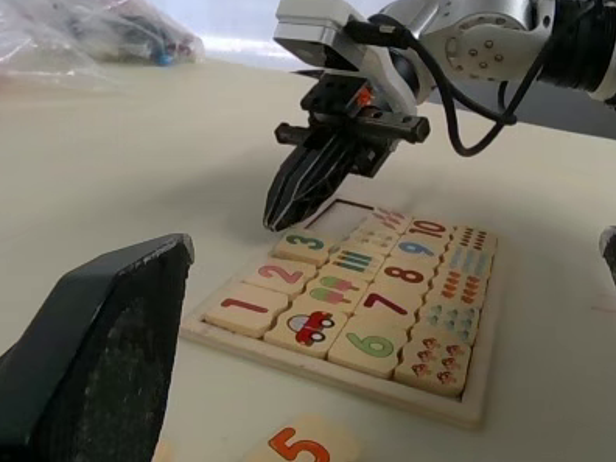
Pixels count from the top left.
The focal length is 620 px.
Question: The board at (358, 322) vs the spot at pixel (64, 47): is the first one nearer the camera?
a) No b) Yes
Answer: b

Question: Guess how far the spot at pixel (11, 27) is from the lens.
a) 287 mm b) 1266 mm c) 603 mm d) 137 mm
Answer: c

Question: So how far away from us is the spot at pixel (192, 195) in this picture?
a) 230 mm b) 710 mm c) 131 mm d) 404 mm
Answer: d

